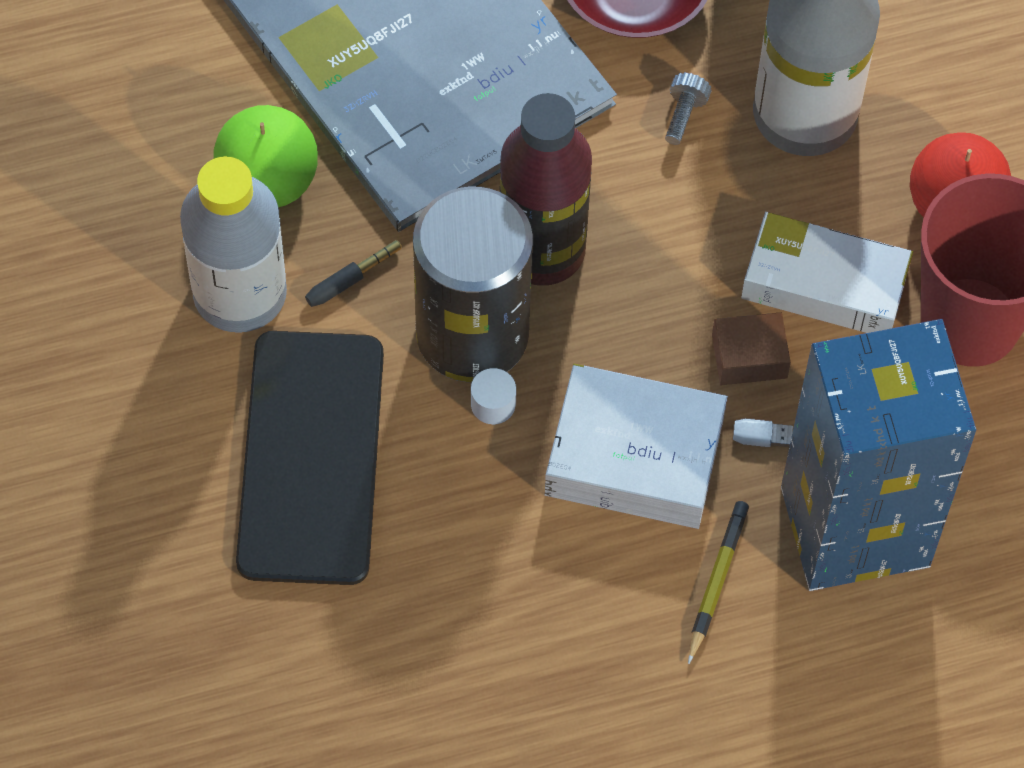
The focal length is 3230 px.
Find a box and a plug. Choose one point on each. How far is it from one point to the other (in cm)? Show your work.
Box: at (635, 446), depth ≈ 182.4 cm
Plug: at (348, 276), depth ≈ 189.1 cm
Offset in the image plane ≈ 19.2 cm
Depth offset = 189.1 − 182.4 = 6.7 cm
Straight-line distance = √(offset in the image plane² + depth offset²) = √(19.2² + 6.7²) = 20.3 cm
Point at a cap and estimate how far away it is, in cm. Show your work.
Location: (493, 396)
Opposite edges: (493, 368), (493, 423)
Apparent size = 423 − 368 = 55 px
Physical size ≈ 3.2 cm
Depth = focal length × physical size / apparent size = 3230 × 3.2 / 55 = 187.9 cm
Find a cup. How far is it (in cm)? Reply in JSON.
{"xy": [978, 264], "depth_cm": 189.0}
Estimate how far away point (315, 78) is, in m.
1.948
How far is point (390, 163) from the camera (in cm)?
192.3
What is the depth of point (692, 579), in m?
1.822
